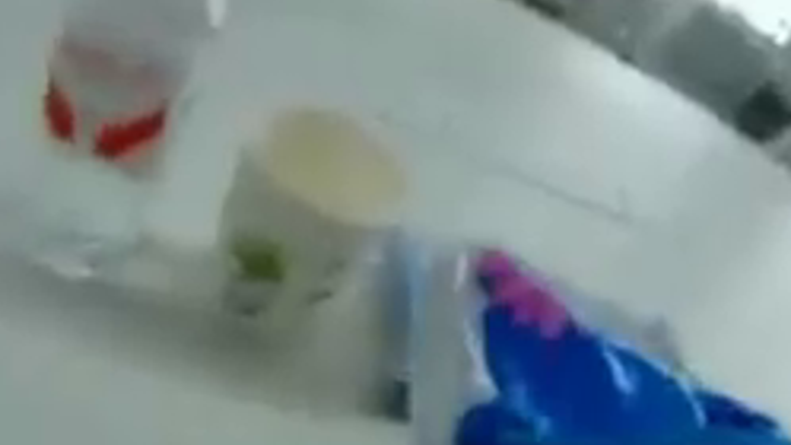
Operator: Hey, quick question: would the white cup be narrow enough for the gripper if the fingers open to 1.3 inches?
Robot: no
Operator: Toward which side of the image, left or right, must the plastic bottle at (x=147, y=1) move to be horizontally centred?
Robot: right
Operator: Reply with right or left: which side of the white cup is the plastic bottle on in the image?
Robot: left
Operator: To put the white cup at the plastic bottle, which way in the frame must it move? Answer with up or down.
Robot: up
